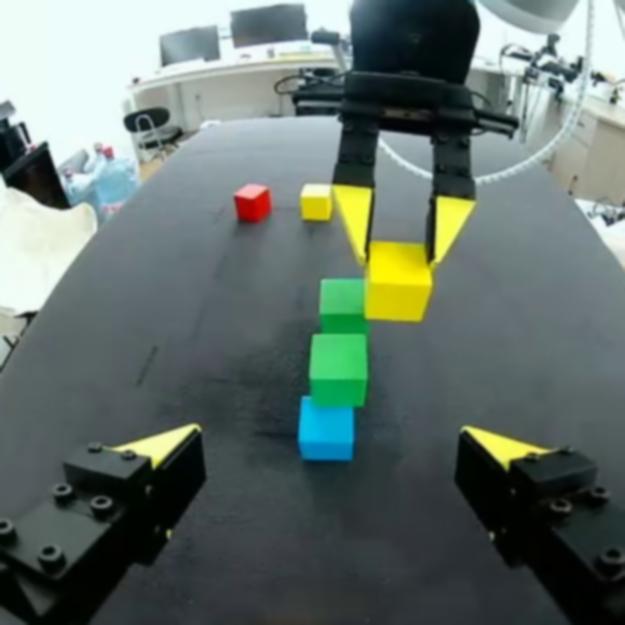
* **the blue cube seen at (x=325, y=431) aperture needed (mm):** 30
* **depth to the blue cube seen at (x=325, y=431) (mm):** 187
